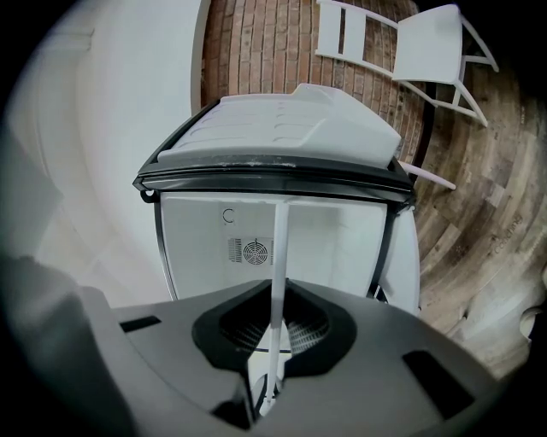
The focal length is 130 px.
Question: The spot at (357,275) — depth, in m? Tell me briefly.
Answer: The spot at (357,275) has a depth from the camera of 0.241 metres.

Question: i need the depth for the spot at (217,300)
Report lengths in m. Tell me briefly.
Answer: The distance from the camera to the spot at (217,300) is 0.066 metres.

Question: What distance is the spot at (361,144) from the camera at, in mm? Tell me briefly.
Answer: Measured from the camera, the spot at (361,144) is 135 millimetres away.

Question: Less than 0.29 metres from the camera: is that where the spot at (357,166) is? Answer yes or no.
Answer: yes

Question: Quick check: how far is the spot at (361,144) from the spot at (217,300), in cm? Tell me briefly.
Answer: As the crow flies, the spot at (361,144) to the spot at (217,300) is 21.5 centimetres.

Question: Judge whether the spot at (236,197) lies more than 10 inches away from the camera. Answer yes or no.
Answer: no

